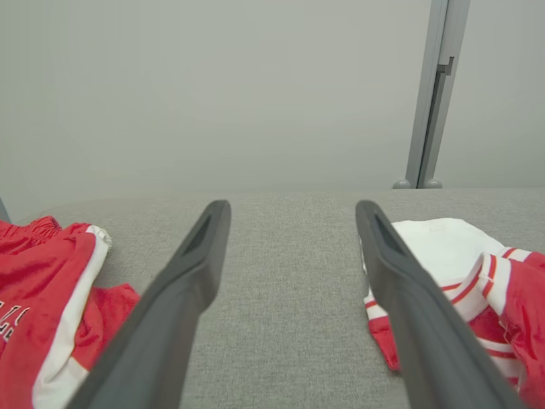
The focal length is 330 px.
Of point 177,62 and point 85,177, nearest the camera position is point 177,62.
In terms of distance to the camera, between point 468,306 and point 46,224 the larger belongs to point 46,224.
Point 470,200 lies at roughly 15.3 inches from the camera.
